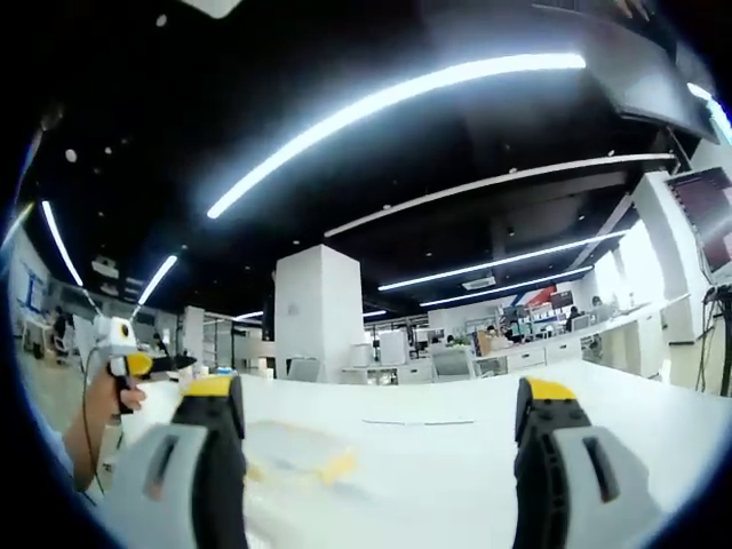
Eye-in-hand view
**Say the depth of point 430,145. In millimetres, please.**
Depth: 2390 mm.

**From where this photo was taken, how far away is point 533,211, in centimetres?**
About 340.6 cm from the camera.

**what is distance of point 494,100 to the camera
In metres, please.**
1.713 m, roughly.

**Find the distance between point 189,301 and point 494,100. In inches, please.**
approx 302.2 in

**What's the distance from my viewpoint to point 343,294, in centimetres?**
About 390.7 cm from the camera.

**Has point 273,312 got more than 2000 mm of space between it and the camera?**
yep

